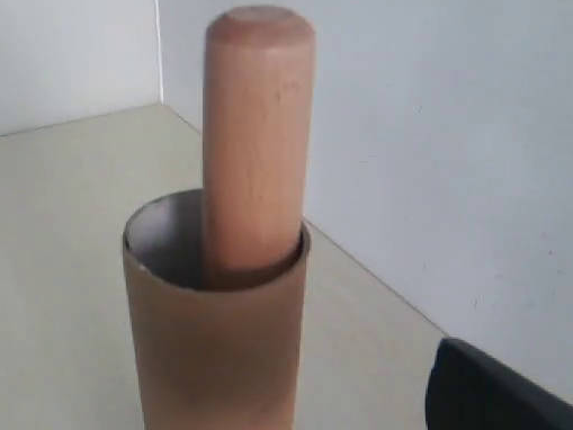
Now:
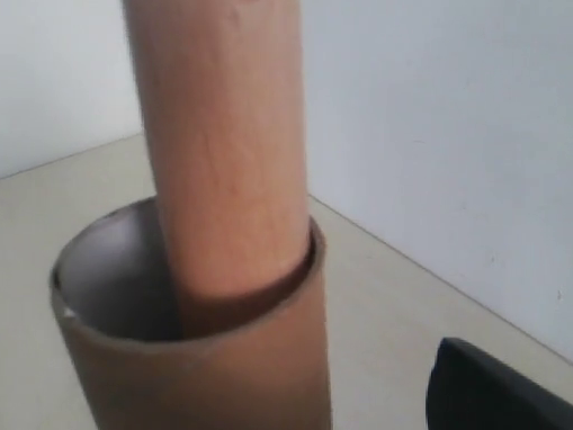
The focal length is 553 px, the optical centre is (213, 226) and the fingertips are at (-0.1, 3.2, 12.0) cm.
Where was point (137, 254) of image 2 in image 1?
[173, 232]
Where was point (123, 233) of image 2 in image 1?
[165, 215]
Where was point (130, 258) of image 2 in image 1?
[168, 233]
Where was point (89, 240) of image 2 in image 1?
[143, 216]
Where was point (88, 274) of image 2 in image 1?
[143, 240]
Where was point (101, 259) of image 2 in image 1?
[150, 232]
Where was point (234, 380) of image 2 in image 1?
[249, 322]
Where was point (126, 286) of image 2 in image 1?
[165, 254]
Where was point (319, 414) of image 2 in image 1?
[293, 357]
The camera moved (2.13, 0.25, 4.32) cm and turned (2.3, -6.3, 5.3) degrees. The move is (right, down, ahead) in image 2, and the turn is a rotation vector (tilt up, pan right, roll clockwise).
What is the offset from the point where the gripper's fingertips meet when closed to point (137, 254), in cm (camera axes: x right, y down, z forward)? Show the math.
Same point in image 1: (173, 232)
Lens distortion: small
Without the rotation = (173, 232) rotated by (-2.3, 6.3, -5.3) degrees = (236, 255)
Shift in x = 236 - 137 = 99 px
Pixels from centre = 236 - 213 = 23 px
Depth = (focal length * move right - pixels from centre * move ahead) / shift = (553 * 2.13 - 23 * 4.32) / 99 = (1177.89 - 99.36) / 99 = 1078.53 / 99 = 10.9 cm
Right of the camera = (x - centre x) * depth / focal length = (137 - 213) * 10.9 / 553 = -1.5 cm
Down from the camera = (y - centre y) * depth / focal length = (254 - 226) * 10.9 / 553 = 0.6 cm
From the fingertips = (right, down, depth) - fingertips = (-1.5, 0.6, 10.9) - (-0.1, 3.2, 12.0) = (-1.4, -2.6, -1.1) cm
Is that point where the fingertips would close? no
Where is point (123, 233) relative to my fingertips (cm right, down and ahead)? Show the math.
Same point in image 1: (165, 215)
Lens distortion: small
Without the rotation = (165, 215) rotated by (-2.3, 6.3, -5.3) degrees = (226, 239)
Shift in x = 226 - 123 = 103 px
Pixels from centre = 226 - 213 = 13 px
Depth = (focal length * move right - pixels from centre * move ahead) / shift = (553 * 2.13 - 13 * 4.32) / 103 = (1177.89 - 56.16) / 103 = 1121.73 / 103 = 10.9 cm
Right of the camera = (x - centre x) * depth / focal length = (123 - 213) * 10.9 / 553 = -1.8 cm
Down from the camera = (y - centre y) * depth / focal length = (233 - 226) * 10.9 / 553 = 0.1 cm
From the fingertips = (right, down, depth) - fingertips = (-1.8, 0.1, 10.9) - (-0.1, 3.2, 12.0) = (-1.7, -3.1, -1.1) cm
Is that point where the fingertips would close? no
